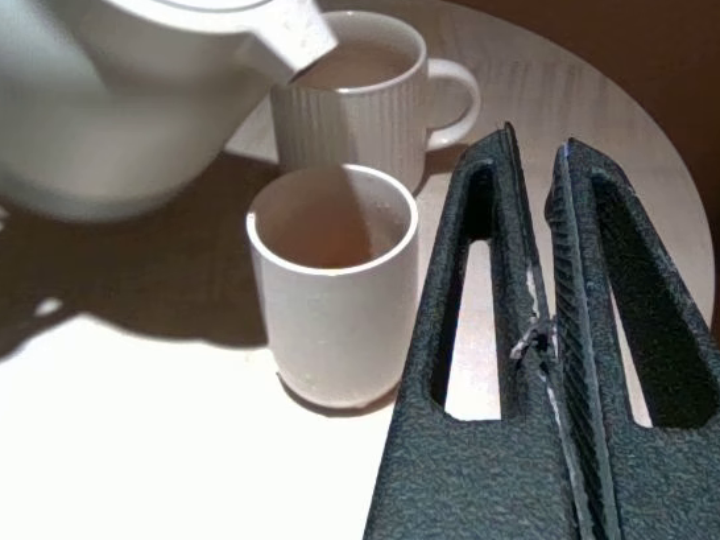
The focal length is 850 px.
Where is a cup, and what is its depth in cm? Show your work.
Location: (332, 215)
Opposite edges: (332, 165), (332, 407)
Size in pixels = 407 − 165 = 242 px
Actual size ≈ 10.7 cm
Depth = focal length × actual size ÷ size in pixels = 850 × 10.7 ÷ 242 = 37.6 cm
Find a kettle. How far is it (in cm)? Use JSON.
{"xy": [127, 17], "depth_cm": 27.1}
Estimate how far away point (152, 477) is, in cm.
36.7
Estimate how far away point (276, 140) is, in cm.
49.9
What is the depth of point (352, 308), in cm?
33.8
